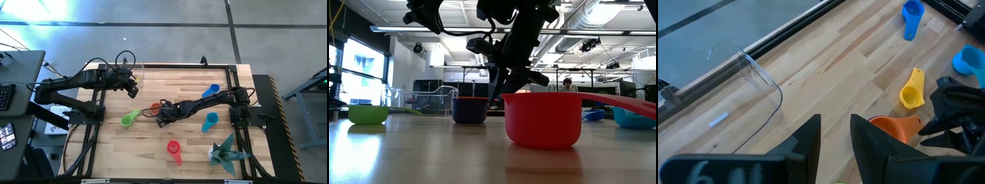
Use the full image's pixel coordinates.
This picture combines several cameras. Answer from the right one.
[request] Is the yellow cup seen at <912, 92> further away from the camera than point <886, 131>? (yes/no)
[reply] yes
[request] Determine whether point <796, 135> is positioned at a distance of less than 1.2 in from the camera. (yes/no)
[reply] no
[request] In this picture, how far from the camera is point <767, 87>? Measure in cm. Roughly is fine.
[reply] about 38 cm
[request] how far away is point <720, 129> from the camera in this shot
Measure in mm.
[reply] about 339 mm
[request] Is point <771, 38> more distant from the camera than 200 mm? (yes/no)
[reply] yes
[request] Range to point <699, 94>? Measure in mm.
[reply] about 357 mm
